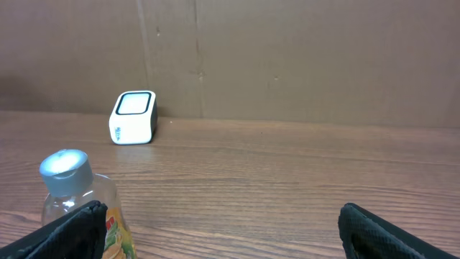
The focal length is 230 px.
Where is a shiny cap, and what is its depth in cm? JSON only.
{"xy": [66, 172], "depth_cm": 17.4}
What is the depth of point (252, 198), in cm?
36.4
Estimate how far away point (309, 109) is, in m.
0.603
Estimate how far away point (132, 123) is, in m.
0.504
